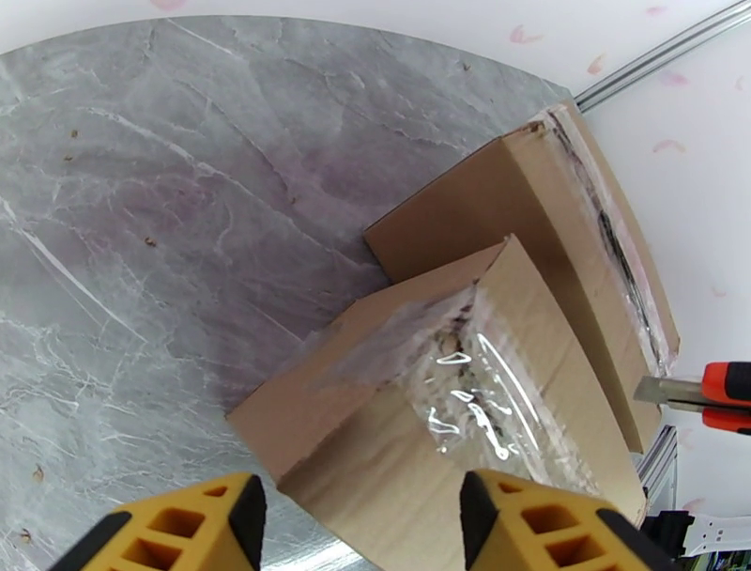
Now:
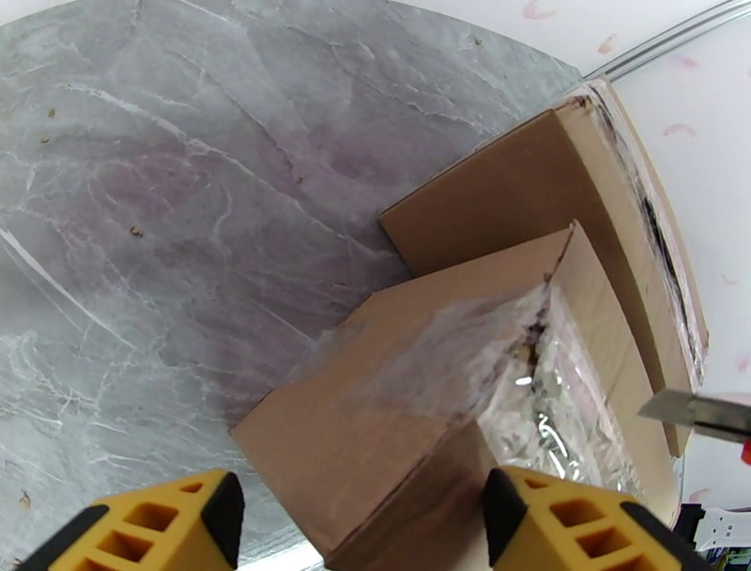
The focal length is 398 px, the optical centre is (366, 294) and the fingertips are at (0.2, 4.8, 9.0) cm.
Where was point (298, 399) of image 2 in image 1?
[283, 383]
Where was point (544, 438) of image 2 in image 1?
[475, 414]
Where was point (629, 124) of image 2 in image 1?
[590, 144]
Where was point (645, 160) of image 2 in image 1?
[605, 176]
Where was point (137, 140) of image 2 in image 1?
[151, 161]
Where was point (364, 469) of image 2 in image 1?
[316, 423]
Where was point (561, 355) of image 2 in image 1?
[486, 344]
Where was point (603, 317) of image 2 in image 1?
[538, 316]
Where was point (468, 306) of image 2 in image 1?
[416, 305]
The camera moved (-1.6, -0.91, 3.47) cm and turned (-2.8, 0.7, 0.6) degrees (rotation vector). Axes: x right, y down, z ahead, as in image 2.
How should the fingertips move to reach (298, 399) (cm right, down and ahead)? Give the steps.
In image 1: (283, 383)
Lens distortion: small
With the camera's turn undone = (283, 383) rotated by (2.8, -0.7, -0.6) degrees = (280, 364)
Disparity in y = 364 - 399 = -35 px
Pixels from centre = 364 - 294 = 70 px
Depth = (focal length * move down - pixels from centre * move ahead) / disparity = (398 * (-0.91) - 70 * 3.47) / (-35) = (-362.18 - 242.9) / (-35) = -605.08 / (-35) = 17.3 cm
Right of the camera: about -3.1 cm
Down from the camera: about 4.7 cm
From the fingertips = (right, down, depth) - fingertips = (-3.1, 4.7, 17.3) - (0.2, 4.8, 9.0) = (-3.3, -0.1, 8.3) cm
Between the fingers? no
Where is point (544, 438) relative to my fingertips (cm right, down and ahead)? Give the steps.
In image 1: (475, 414)
Lens distortion: too large to triangulate
Depth by eye: about 9.8 cm
Right of the camera: about 5.1 cm
Down from the camera: about 4.1 cm
From the fingertips = (right, down, depth) - fingertips = (5.1, 4.1, 9.8) - (0.2, 4.8, 9.0) = (4.9, -0.7, 0.8) cm
Between the fingers? maybe
